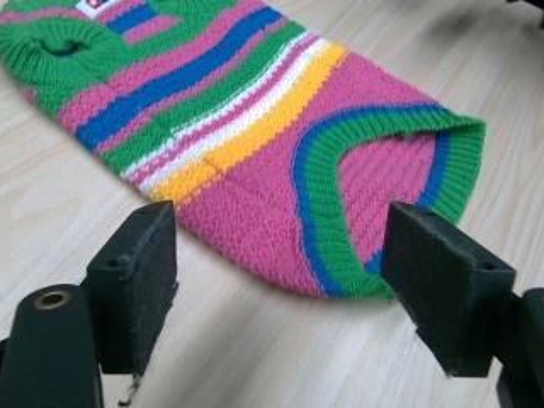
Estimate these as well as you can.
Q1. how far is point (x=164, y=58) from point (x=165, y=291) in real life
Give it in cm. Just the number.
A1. 15.3

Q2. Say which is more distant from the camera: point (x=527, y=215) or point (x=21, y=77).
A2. point (x=527, y=215)

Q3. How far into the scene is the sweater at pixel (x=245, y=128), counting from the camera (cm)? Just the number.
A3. 18.8

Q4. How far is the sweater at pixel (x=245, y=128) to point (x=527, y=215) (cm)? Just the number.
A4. 16.0

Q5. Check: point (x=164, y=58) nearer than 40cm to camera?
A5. yes

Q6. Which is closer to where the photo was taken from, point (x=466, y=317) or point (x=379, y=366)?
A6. point (x=466, y=317)

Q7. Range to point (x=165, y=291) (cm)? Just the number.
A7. 9.1

